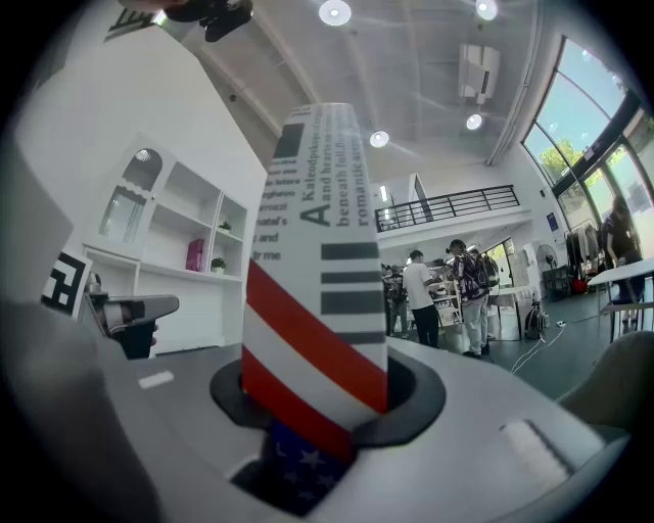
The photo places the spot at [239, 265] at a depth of 110 centimetres.
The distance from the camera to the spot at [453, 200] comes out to 354 centimetres.
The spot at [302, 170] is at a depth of 7 centimetres.
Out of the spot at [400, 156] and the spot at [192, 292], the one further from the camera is the spot at [400, 156].
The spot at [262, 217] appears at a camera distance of 7 centimetres.
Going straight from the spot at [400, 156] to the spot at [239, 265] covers 565 centimetres.
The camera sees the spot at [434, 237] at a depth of 362 centimetres.
